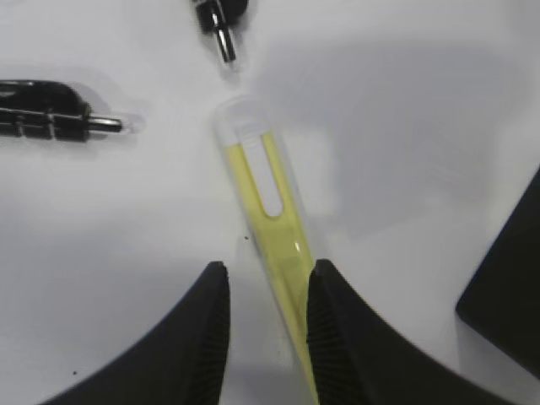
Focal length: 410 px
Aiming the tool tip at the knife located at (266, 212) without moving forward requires 0.0 centimetres to the left and 1.2 centimetres up.
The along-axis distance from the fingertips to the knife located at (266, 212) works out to 1.5 centimetres.
